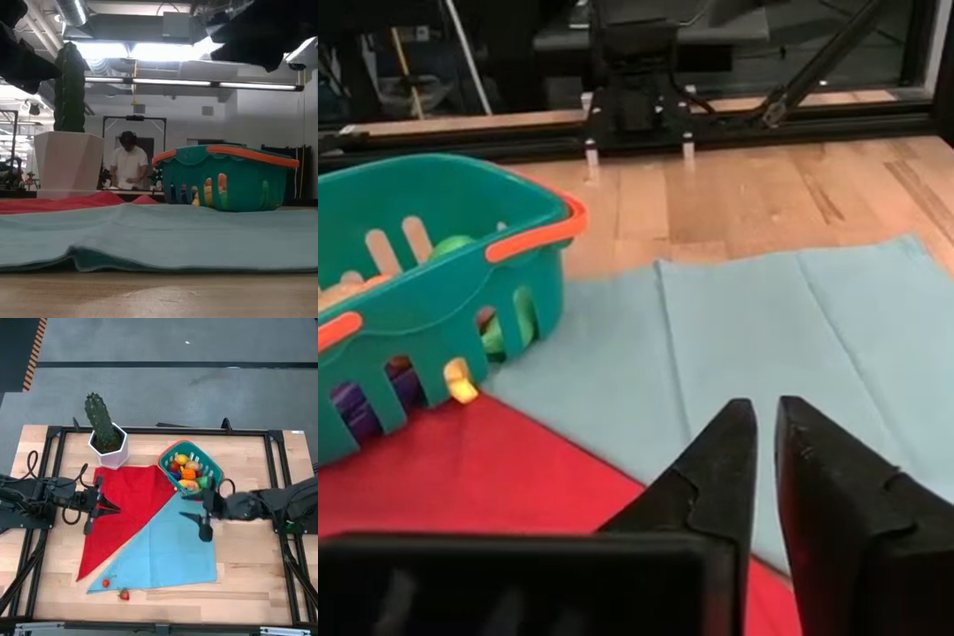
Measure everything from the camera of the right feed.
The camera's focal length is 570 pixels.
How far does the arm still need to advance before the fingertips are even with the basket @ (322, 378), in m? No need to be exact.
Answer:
~0.14 metres
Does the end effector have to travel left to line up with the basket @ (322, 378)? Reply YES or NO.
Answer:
YES
